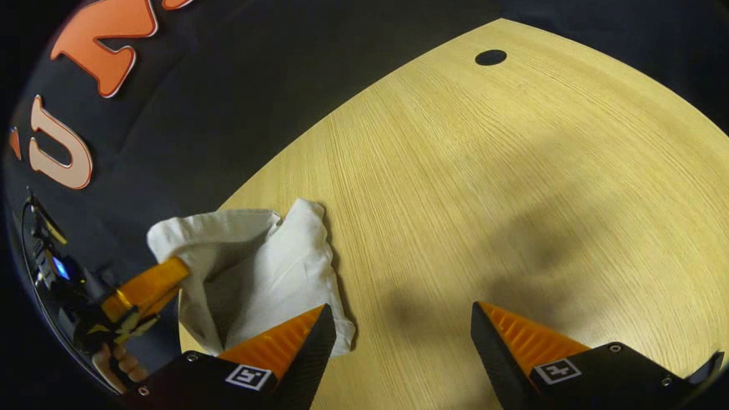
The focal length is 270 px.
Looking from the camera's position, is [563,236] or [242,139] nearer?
[563,236]

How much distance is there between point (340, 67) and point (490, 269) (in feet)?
1.49

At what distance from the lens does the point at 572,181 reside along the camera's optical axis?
0.20 m

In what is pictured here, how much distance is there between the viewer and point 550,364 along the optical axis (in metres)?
0.06

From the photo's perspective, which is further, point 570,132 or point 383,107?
point 383,107

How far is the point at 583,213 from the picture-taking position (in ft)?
0.58

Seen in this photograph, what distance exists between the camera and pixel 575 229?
0.586 ft

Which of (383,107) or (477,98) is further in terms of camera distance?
(383,107)

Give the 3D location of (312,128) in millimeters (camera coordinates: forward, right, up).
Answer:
(539, -114, 181)

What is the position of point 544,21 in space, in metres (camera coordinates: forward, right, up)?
(0.341, 0.371, 0.452)

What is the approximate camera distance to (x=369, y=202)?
34.1 cm

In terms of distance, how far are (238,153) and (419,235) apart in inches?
17.69

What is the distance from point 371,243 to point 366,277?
1.77 inches

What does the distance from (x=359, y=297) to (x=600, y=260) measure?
247mm

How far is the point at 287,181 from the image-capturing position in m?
0.50

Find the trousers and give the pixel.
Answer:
(268, 272)

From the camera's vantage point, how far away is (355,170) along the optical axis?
39.0 centimetres

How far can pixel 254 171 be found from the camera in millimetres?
588
